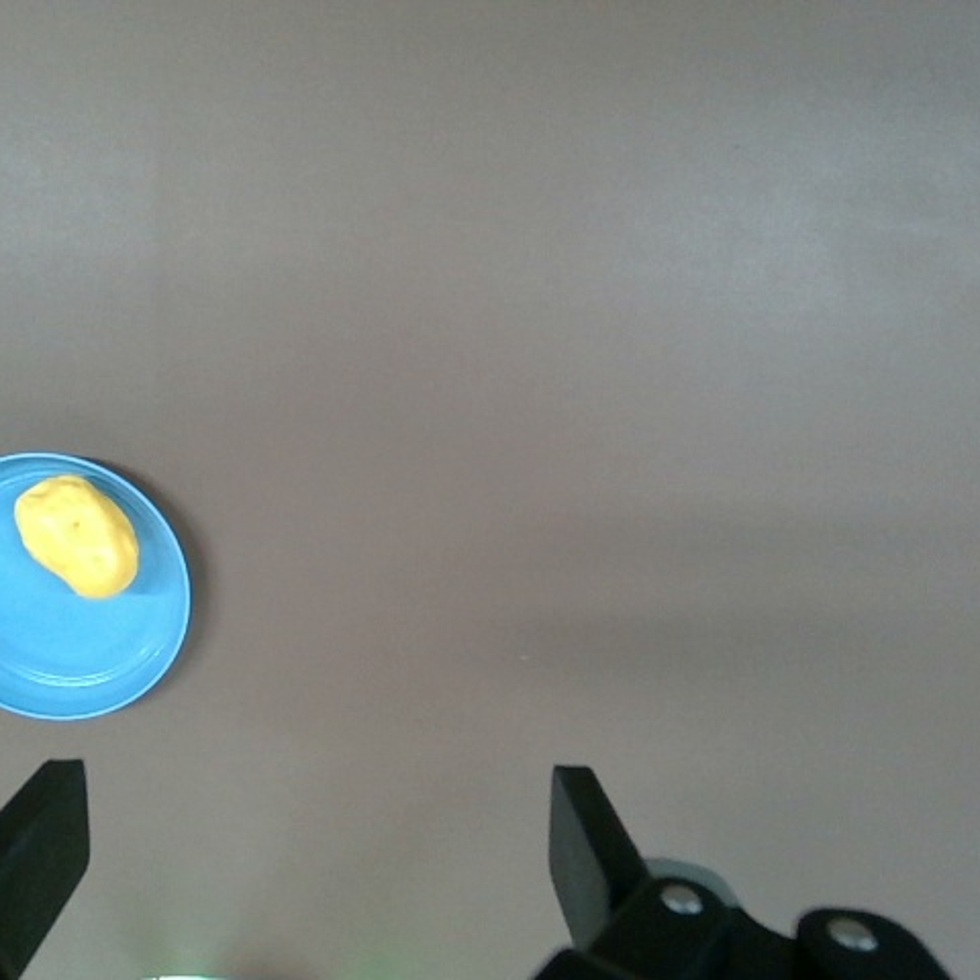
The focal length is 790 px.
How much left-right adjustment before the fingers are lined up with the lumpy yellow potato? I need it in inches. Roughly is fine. left 7 inches
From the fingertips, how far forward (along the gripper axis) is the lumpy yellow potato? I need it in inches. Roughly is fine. 14 inches
